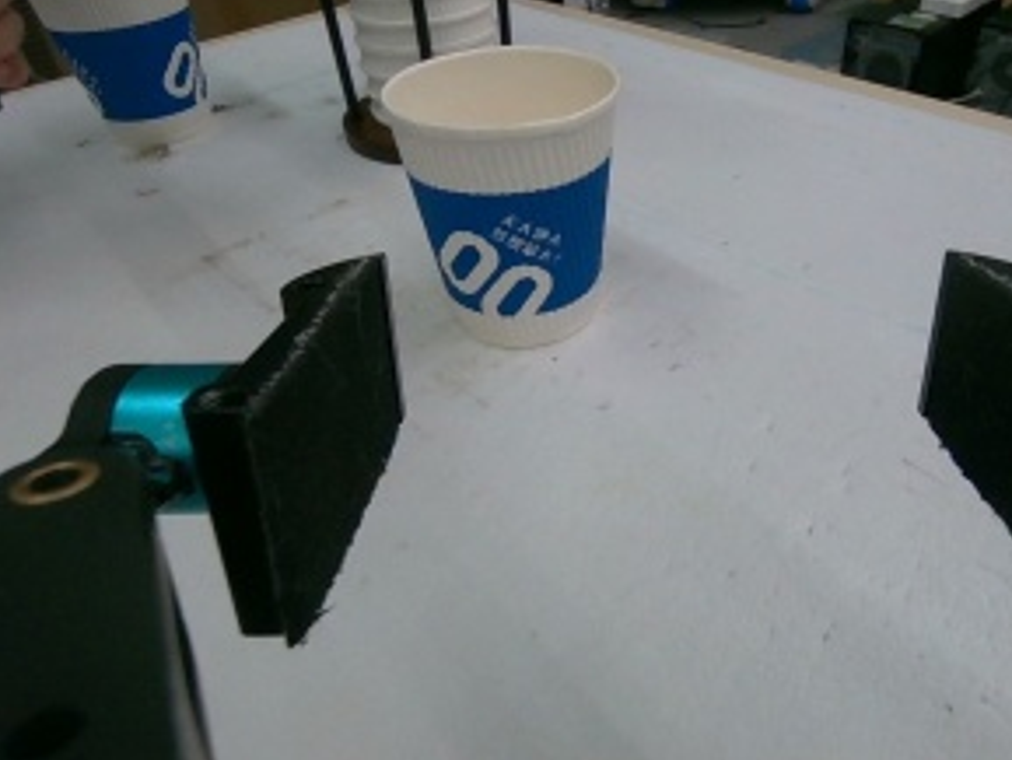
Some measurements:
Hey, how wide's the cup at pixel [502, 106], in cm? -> Close to 6.2 centimeters.
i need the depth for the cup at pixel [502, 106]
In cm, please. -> Depth: 28.8 centimeters.
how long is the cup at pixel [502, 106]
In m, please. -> I make the cup at pixel [502, 106] about 0.110 meters.
